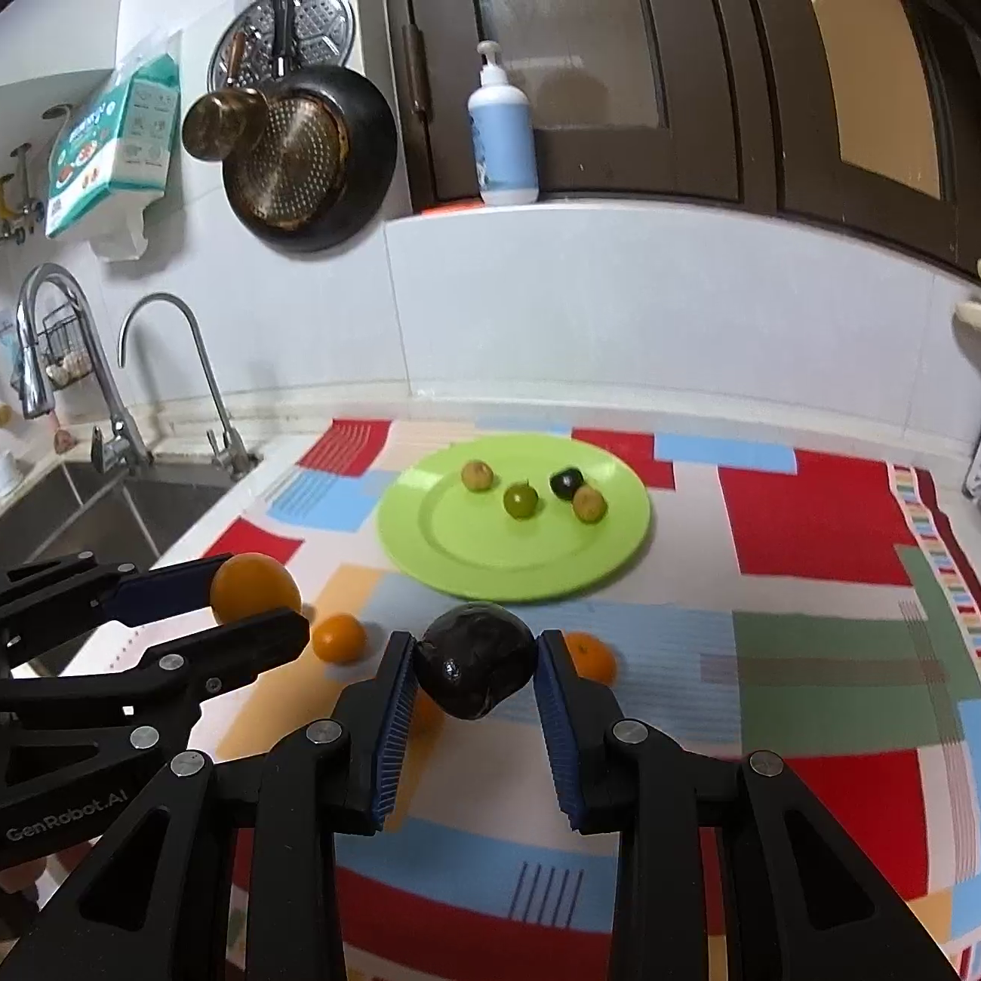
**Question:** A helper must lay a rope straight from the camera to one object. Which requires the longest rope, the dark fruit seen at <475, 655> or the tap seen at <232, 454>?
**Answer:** The tap

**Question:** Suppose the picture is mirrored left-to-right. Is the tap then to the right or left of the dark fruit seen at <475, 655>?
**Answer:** Right

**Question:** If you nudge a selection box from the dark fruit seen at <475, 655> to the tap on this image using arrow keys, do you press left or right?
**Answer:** Left

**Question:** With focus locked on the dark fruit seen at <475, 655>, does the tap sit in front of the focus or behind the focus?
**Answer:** Behind the focus

